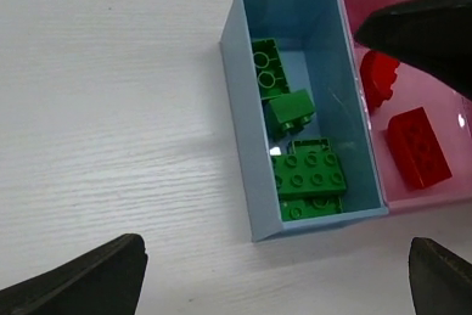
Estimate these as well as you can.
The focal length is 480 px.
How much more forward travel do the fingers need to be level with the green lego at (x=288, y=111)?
186 millimeters in the pointing direction.
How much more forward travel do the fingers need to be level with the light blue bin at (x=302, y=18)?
259 millimeters in the pointing direction.
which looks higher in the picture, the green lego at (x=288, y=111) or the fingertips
In the picture, the green lego at (x=288, y=111) appears higher than the fingertips.
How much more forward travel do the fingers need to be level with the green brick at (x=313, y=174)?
150 millimeters in the pointing direction.
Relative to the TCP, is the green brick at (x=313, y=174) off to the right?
Yes
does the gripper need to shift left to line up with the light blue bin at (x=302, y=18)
No
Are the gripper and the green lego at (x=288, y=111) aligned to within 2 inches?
No
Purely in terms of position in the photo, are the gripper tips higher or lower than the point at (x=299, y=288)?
The gripper tips are higher in the photo.
